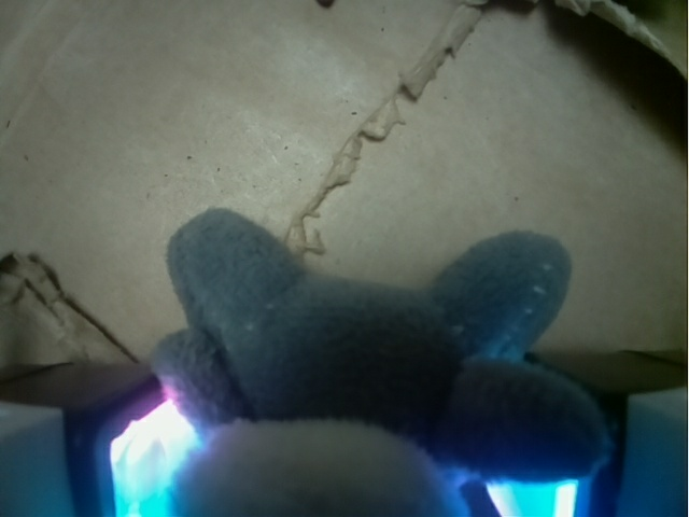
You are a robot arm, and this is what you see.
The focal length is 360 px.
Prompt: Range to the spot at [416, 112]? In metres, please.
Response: 0.067 m.

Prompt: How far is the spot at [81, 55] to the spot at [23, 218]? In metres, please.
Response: 0.034 m.

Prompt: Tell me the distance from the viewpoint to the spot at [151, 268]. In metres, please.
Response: 0.063 m.

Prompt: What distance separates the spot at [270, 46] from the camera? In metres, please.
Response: 0.067 m.

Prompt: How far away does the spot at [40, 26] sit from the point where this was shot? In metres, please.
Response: 0.064 m.

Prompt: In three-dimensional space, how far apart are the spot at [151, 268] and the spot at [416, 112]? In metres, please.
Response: 0.057 m.

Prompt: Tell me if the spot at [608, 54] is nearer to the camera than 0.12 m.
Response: Yes.

